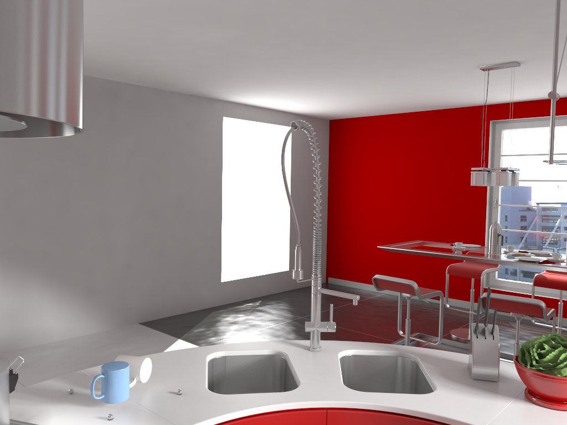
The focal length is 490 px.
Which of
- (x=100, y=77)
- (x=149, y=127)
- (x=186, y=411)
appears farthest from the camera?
(x=149, y=127)

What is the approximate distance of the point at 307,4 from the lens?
2.85m

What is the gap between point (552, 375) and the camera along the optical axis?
1.46 meters

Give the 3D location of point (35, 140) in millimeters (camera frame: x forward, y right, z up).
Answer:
(4533, -2287, 667)

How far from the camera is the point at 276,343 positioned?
2.07m

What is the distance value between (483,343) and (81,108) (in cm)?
150

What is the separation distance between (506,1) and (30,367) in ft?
14.4

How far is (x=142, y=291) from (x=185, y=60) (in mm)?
2608

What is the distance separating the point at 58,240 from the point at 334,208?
426 cm

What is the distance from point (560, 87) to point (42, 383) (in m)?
5.28

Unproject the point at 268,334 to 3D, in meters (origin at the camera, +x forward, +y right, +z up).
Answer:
(5.10, -0.16, -1.27)

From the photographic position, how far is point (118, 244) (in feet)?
17.0

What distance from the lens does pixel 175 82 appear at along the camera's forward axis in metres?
5.12

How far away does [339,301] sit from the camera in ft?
21.8

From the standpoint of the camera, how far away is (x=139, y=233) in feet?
17.6

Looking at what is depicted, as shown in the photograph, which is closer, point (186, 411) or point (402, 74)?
point (186, 411)

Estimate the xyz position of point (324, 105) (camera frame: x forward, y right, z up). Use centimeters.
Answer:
(639, 53, 139)

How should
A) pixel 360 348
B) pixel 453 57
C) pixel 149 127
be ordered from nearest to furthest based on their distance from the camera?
pixel 360 348, pixel 453 57, pixel 149 127

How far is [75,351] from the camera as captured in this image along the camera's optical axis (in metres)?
4.48

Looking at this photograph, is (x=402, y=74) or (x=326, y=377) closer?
(x=326, y=377)

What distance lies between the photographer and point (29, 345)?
4.58m

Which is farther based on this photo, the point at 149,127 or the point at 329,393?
the point at 149,127

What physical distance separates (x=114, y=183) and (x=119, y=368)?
157 inches
